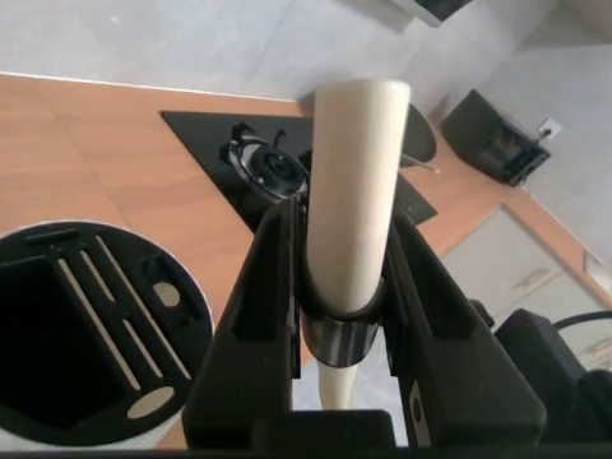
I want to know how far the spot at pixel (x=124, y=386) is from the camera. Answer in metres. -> 0.206 m
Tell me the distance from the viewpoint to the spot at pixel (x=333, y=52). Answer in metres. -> 1.129 m
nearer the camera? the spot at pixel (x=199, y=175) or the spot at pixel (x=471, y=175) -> the spot at pixel (x=199, y=175)
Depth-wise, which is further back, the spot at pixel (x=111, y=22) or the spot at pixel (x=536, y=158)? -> the spot at pixel (x=536, y=158)
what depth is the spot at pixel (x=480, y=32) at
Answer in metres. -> 1.633 m
